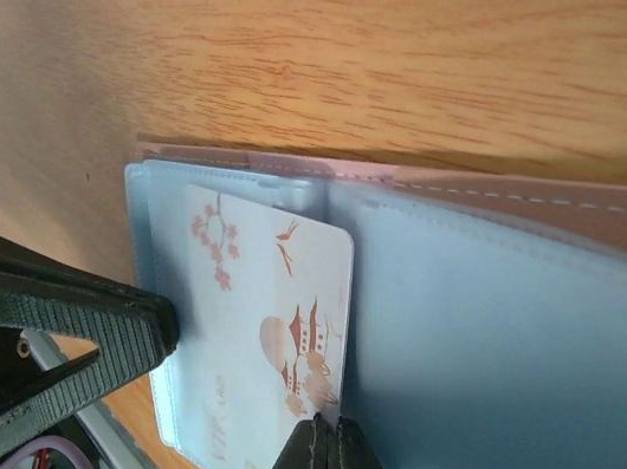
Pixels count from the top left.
Operator: The card holder at column 525, row 384 sideways from the fingers: how far (centimetres)? Use a full sentence.
Robot: I need to move sideways to line up with the card holder at column 525, row 384, and the move is 3.0cm to the right.
Operator: Per the end effector's camera, does it need to go up or down to point at the card holder at column 525, row 384? Use a full sentence.
Robot: In the camera picture, the jaws need to travel toward the card holder at column 525, row 384 by going up.
Operator: Depth of the card holder at column 525, row 384 from the viewer (centimetres)? Use a full sentence.
Robot: In this image, the depth of the card holder at column 525, row 384 is roughly 7.0cm.
